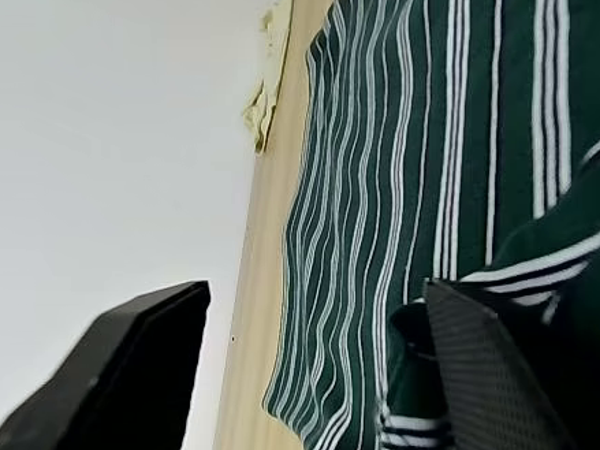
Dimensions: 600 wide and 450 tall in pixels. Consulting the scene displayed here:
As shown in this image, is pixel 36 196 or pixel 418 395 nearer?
pixel 418 395

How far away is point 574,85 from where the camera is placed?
0.10 metres

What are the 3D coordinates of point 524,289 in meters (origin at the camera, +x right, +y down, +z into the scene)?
(0.050, 0.014, 0.091)

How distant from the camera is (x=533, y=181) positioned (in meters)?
0.11

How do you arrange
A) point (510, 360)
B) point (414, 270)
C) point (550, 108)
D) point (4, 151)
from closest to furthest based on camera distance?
point (510, 360)
point (550, 108)
point (414, 270)
point (4, 151)

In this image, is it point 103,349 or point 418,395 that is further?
point 418,395

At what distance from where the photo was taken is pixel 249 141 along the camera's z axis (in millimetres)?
690

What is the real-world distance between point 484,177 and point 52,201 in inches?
24.33

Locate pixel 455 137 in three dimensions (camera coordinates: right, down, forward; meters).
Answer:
(0.053, -0.030, 0.141)

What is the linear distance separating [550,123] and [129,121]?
2.080 ft

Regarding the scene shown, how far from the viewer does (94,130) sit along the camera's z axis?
61.8 cm

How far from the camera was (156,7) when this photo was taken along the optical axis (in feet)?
2.17

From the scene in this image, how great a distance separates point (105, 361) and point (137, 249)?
596 mm

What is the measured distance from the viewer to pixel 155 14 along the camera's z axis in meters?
0.66

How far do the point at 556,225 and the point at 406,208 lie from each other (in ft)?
0.27

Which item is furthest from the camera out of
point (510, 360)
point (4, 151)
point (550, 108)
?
point (4, 151)

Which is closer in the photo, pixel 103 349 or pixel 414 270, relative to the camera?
pixel 103 349

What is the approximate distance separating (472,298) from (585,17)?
7.3cm

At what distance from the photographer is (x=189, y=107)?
66.3 cm

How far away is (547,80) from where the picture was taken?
4.13 inches

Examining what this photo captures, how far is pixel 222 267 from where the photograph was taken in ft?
2.15

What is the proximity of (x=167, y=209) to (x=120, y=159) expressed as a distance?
9.9 cm

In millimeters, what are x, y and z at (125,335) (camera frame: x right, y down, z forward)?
(-28, 18, 66)
